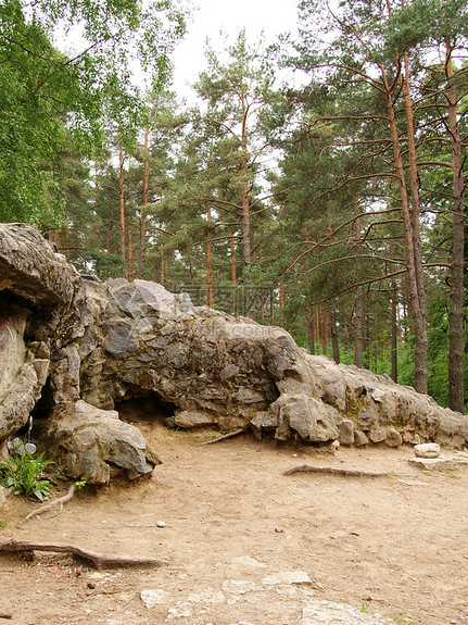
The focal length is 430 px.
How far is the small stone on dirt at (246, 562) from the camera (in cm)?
351.8
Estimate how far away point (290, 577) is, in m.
3.17
